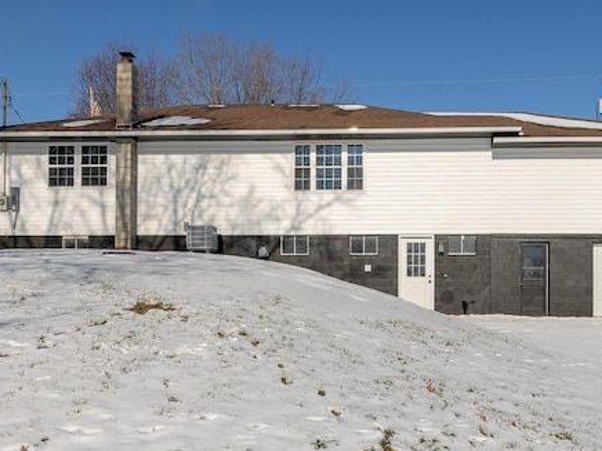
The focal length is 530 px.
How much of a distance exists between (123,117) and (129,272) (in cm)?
840

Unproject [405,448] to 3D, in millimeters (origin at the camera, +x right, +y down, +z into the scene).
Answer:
(967, 2060, 4860)

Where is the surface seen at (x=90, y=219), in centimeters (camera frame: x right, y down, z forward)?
(-674, -20, 1766)

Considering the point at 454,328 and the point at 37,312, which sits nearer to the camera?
the point at 37,312

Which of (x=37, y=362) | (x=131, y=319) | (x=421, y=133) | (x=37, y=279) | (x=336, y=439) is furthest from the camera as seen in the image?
(x=421, y=133)

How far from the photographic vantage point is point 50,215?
58.5ft

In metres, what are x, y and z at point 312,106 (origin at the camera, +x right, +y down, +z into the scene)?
(0.48, -4.65, 20.50)

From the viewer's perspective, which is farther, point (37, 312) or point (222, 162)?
point (222, 162)

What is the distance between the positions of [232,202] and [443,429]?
41.7ft

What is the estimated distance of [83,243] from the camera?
697 inches

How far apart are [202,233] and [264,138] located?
3.61m

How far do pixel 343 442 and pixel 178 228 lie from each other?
13.4 m

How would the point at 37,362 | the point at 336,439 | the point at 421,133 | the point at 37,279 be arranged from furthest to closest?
the point at 421,133, the point at 37,279, the point at 37,362, the point at 336,439

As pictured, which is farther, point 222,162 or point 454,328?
point 222,162

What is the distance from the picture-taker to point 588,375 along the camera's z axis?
341 inches

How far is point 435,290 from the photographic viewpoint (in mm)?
16475

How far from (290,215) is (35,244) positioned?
8.29 meters

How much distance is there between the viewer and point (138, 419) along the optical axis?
4.97 meters

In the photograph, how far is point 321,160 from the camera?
55.5 ft

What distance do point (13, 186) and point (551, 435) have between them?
17507mm

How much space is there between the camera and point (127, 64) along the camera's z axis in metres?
17.8

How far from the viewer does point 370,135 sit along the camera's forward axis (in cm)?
1649

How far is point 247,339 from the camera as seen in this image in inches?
289
